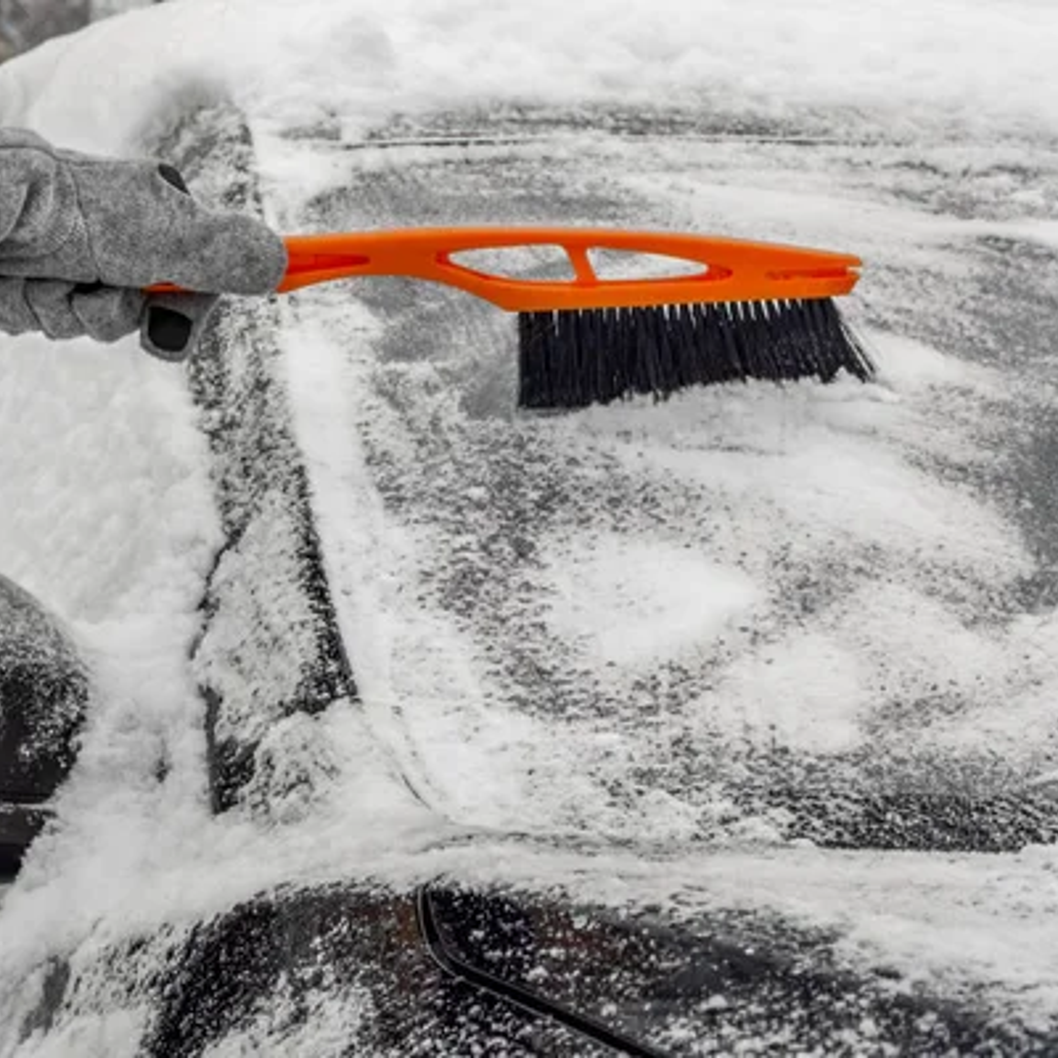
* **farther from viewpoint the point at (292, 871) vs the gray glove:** The gray glove
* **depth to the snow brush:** 1.57 metres
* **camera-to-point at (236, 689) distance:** 1.35 metres
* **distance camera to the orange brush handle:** 1.57 metres
